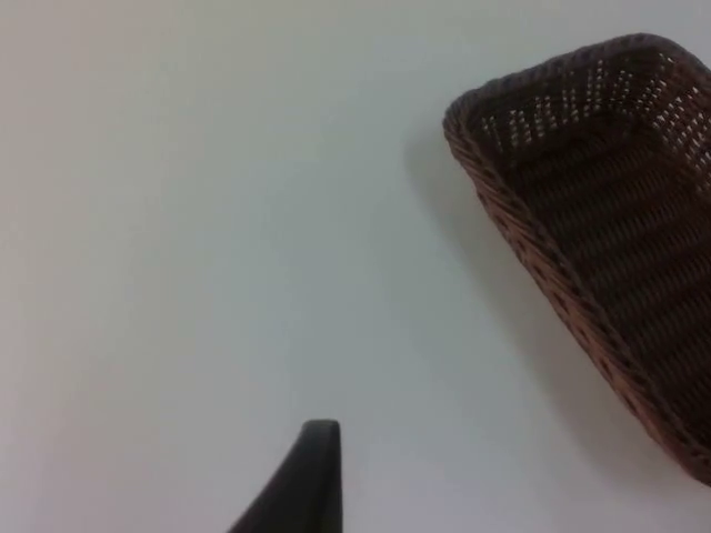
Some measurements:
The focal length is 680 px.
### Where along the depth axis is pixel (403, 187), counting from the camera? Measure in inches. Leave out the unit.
20.2

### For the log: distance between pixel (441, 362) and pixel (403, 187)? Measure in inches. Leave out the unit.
5.7

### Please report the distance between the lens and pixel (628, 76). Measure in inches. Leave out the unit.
19.8

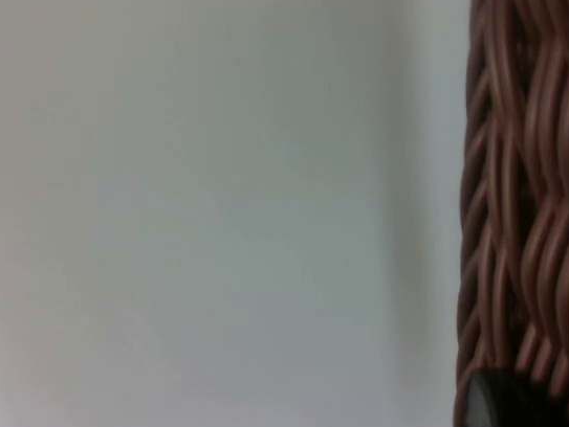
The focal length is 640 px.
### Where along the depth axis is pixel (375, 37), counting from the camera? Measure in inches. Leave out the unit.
13.2

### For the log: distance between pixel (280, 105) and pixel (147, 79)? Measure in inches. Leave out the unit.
2.6

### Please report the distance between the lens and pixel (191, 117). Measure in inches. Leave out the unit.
12.0

